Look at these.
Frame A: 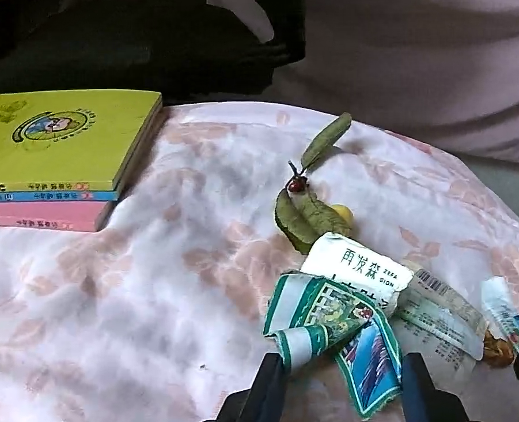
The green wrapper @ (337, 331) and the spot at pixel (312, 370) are 0.020 m apart.
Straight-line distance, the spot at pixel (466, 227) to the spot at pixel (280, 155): 0.138 m.
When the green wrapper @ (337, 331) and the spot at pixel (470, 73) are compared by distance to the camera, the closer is the green wrapper @ (337, 331).
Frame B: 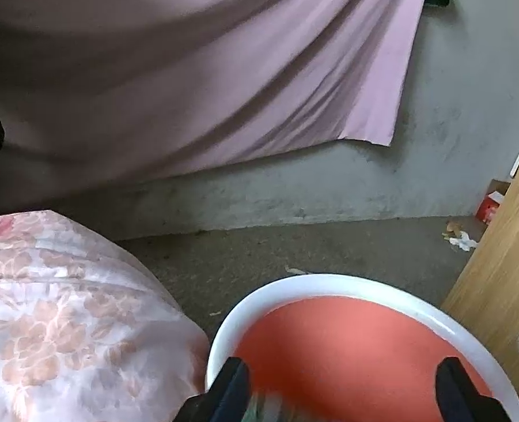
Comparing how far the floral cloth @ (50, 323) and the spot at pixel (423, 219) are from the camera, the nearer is the floral cloth @ (50, 323).
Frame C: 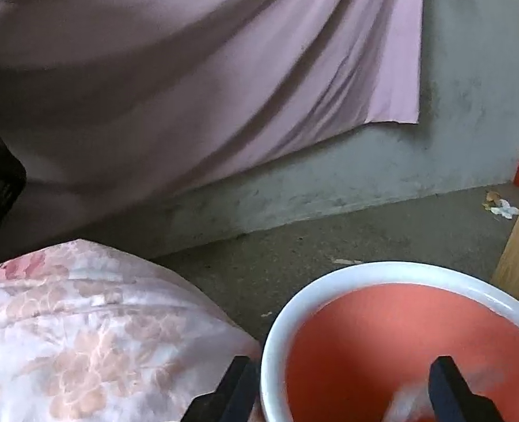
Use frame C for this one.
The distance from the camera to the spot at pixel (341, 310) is 0.301 m.
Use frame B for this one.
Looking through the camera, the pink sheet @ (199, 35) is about 0.862 m away.
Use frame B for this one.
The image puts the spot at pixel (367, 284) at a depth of 0.352 m.
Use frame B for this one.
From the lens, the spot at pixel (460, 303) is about 0.874 m away.
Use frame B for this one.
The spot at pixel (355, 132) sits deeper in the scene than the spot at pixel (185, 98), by 0.315 m.
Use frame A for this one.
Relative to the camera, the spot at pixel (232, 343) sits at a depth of 0.126 m.
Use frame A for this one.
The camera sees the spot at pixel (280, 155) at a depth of 0.219 m.
